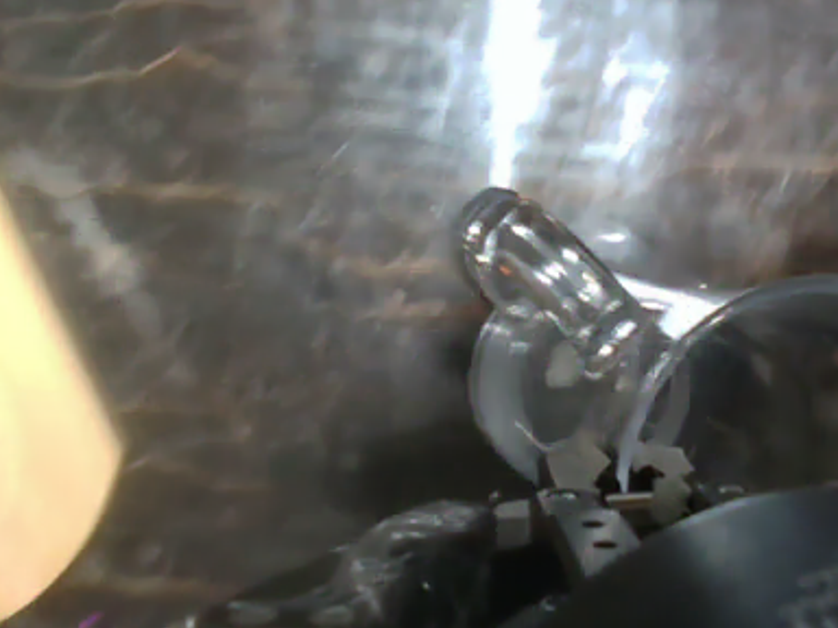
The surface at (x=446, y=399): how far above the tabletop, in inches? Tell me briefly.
It's 0.0 inches up.
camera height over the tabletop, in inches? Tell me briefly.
It's 13.5 inches up.
